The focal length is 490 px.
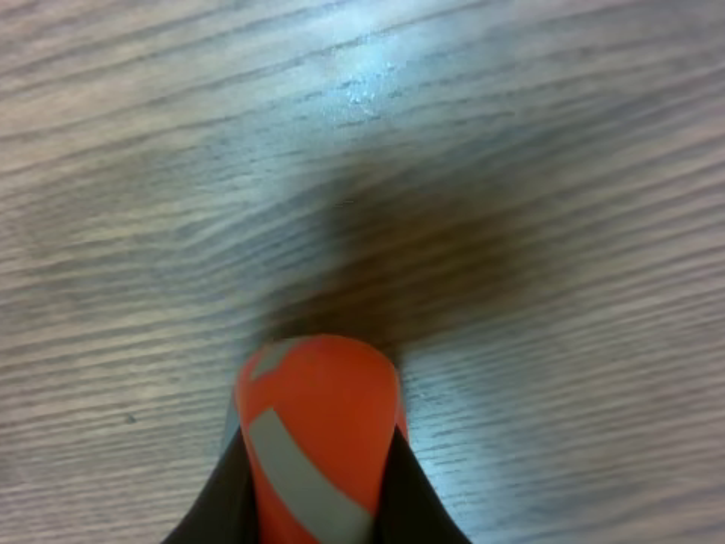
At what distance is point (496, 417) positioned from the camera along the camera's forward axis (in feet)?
0.402

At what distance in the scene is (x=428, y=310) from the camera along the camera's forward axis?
0.384 ft

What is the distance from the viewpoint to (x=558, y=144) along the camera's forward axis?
10.8 centimetres

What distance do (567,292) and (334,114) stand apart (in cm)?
6.6

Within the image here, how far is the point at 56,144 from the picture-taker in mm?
111

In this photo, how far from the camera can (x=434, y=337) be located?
119 millimetres

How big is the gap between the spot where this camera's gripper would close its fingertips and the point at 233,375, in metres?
0.038

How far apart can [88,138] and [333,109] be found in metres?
0.059

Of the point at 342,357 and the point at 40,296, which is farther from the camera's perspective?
the point at 40,296

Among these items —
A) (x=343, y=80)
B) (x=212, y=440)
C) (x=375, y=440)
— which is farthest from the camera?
(x=212, y=440)

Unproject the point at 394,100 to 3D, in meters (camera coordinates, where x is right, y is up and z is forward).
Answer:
(0.007, 0.037, 0.107)

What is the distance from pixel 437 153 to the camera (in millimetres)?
109

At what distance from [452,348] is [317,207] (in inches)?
1.81

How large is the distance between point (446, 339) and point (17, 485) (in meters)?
0.130

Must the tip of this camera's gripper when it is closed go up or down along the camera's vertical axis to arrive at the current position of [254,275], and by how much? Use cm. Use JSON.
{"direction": "up", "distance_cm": 3.4}

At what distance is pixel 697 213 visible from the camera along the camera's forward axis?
0.361 feet

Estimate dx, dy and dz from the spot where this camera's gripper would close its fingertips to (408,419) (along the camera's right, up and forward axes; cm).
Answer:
(2.0, -0.2, 2.9)

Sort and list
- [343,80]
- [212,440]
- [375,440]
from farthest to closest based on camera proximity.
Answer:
[212,440] > [343,80] > [375,440]

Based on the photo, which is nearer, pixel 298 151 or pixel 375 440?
pixel 375 440

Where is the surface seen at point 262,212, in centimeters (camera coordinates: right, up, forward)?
(-2.4, 1.4, 11.3)

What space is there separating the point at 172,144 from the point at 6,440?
9.9 cm

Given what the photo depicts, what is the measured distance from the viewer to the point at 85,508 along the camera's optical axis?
13.5cm

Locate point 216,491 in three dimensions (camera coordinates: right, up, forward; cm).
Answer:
(-2.0, -2.9, 6.4)

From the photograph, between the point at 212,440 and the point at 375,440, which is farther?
the point at 212,440

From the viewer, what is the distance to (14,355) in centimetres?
12.5

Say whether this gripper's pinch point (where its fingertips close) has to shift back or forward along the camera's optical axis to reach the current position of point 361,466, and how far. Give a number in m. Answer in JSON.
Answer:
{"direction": "back", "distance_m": 0.020}

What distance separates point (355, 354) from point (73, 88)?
3.52 inches
